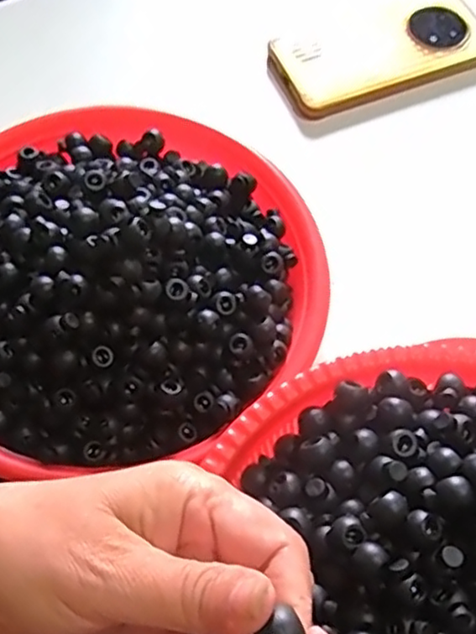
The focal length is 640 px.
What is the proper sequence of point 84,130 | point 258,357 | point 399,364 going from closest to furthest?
point 399,364 → point 258,357 → point 84,130

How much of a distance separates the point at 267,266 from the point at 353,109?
169 millimetres

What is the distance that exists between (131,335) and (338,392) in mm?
117

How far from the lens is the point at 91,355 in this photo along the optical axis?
1.120 ft

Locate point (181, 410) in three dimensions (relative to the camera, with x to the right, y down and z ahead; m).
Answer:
(-0.031, 0.052, 0.352)

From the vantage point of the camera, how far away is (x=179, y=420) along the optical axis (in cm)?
35.2

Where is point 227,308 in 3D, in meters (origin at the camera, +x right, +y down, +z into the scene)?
(-0.006, -0.004, 0.367)

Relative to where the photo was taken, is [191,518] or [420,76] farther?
[420,76]

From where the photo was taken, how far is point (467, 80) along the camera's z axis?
500 mm

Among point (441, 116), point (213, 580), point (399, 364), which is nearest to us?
point (213, 580)

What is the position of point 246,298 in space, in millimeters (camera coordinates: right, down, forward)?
(5, -9, 368)

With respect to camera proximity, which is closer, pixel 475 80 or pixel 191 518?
pixel 191 518

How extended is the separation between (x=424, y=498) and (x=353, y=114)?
0.318 metres

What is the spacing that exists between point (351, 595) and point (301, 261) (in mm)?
208

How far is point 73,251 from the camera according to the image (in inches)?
13.61

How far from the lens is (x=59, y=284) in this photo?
13.50 inches

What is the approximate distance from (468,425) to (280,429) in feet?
0.275

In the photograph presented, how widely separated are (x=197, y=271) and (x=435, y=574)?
0.659ft

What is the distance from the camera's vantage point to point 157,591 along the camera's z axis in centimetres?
17.2

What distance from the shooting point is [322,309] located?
37.7 centimetres

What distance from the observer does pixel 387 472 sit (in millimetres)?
266

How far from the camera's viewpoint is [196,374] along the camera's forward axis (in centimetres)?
36.3

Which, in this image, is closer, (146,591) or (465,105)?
(146,591)
